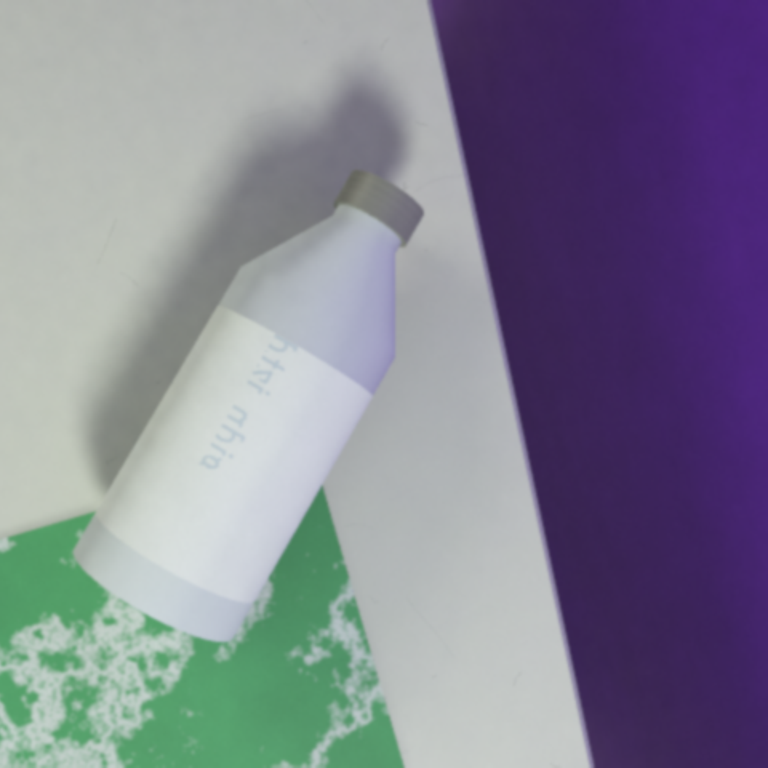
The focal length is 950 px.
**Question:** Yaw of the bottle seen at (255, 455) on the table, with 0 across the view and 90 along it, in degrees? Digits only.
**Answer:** 60

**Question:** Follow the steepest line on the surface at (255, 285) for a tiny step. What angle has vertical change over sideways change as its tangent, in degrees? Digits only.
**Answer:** 41

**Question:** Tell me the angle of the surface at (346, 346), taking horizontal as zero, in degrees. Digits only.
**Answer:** 31

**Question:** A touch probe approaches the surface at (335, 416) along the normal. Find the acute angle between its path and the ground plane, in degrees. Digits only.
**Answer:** 39

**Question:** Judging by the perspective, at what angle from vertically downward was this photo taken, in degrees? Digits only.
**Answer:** 5

